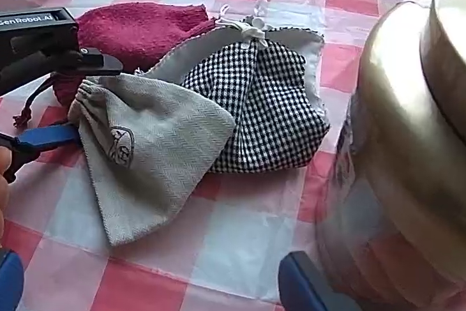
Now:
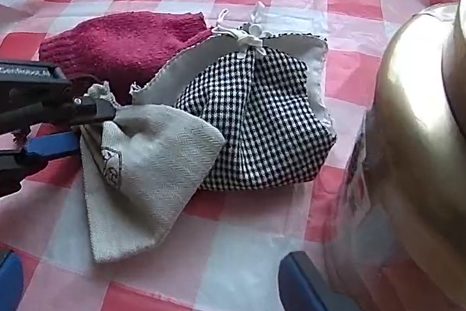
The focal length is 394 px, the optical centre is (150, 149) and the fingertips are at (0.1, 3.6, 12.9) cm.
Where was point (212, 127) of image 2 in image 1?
[223, 110]
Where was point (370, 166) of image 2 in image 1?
[357, 149]
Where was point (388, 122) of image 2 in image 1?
[371, 103]
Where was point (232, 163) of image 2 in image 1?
[232, 147]
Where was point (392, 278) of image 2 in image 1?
[379, 252]
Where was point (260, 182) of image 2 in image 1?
[257, 166]
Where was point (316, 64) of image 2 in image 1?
[313, 57]
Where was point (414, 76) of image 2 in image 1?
[395, 59]
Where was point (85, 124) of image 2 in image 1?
[88, 108]
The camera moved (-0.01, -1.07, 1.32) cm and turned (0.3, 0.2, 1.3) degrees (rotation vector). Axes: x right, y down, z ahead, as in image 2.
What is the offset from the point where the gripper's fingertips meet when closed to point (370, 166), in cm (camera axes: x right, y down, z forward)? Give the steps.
Same point in image 1: (357, 149)
Lens distortion: too large to triangulate
Depth ≈ 13.2 cm
Right of the camera ≈ 8.3 cm
Down from the camera ≈ 0.7 cm
From the fingertips = (right, down, depth) − fingertips = (8.3, 0.7, 13.2) − (0.1, 3.6, 12.9) = (8.2, -2.9, 0.3) cm
Would closing now pinch that exact spot? no
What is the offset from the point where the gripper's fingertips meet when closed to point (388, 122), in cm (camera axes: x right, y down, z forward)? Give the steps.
Same point in image 1: (371, 103)
Lens distortion: too large to triangulate
Depth ≈ 11.6 cm
Right of the camera ≈ 8.1 cm
Down from the camera ≈ -0.9 cm
From the fingertips = (right, down, depth) − fingertips = (8.1, -0.9, 11.6) − (0.1, 3.6, 12.9) = (8.0, -4.5, -1.3) cm
Would closing now pinch that exact spot? no
